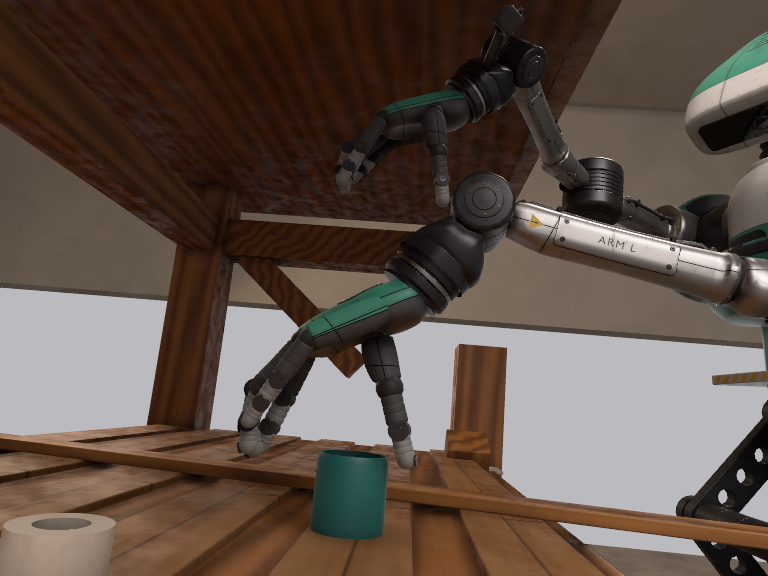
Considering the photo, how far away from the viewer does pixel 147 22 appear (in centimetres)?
85.1

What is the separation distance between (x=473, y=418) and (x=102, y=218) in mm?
3157

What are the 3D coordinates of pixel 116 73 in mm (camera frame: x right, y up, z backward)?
(-480, 385, -1001)

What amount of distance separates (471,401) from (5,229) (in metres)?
3.58

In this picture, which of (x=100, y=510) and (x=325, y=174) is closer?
(x=100, y=510)

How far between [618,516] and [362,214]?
47.72 inches

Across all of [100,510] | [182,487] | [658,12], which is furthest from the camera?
[658,12]

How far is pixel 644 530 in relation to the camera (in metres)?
0.55

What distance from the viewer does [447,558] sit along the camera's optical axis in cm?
42.6

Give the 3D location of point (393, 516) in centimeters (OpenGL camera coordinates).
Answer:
(0.9, -21.5, -52.6)

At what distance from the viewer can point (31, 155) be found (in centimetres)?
374.7

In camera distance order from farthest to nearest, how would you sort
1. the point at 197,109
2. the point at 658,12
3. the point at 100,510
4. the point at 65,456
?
the point at 658,12 > the point at 197,109 > the point at 65,456 > the point at 100,510

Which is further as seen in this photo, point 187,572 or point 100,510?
point 100,510

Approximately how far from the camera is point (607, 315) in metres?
3.37

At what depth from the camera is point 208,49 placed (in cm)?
90.5

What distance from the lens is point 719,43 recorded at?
2938mm

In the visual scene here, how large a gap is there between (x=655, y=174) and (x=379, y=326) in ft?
11.93

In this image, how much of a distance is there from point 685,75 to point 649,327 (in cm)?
147.8

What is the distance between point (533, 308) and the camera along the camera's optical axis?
11.132 ft

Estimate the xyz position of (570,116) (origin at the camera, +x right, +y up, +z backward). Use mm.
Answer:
(1215, 1117, -3636)

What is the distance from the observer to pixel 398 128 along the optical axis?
655mm

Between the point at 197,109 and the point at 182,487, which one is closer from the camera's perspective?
the point at 182,487

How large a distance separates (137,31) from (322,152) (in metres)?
0.46
